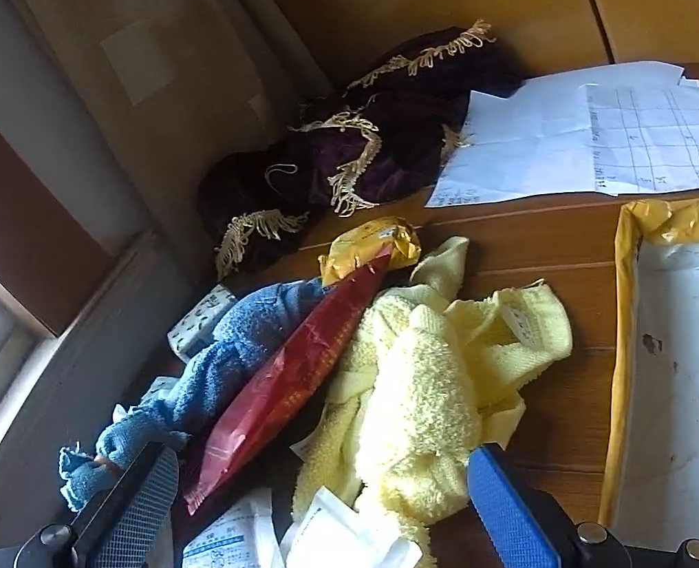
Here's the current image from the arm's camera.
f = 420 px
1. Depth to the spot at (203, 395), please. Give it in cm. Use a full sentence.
The z-distance from the camera to the spot at (203, 395) is 25.2 cm.
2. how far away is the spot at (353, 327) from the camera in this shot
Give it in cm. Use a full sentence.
Looking through the camera, the spot at (353, 327) is about 22.6 cm away.
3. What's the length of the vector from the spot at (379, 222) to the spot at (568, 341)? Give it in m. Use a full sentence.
The segment joining the spot at (379, 222) and the spot at (568, 341) has a length of 0.171 m.
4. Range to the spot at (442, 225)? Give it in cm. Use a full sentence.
The spot at (442, 225) has a depth from the camera of 33.1 cm.
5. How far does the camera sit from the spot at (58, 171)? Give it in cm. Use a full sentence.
From the viewpoint of this photo, the spot at (58, 171) is 35.3 cm away.
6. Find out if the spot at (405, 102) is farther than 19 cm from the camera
yes
